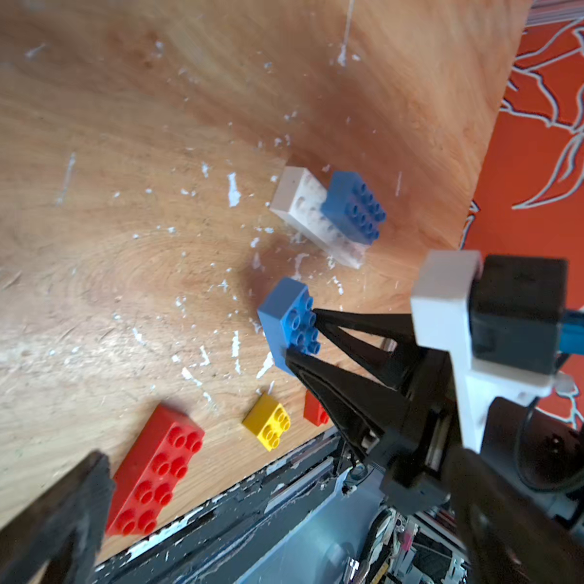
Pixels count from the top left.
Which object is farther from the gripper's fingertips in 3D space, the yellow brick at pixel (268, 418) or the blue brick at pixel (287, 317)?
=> yellow brick
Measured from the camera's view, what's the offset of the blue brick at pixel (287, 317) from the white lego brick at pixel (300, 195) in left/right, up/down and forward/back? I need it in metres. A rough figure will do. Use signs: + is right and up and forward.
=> [-0.01, -0.08, -0.01]
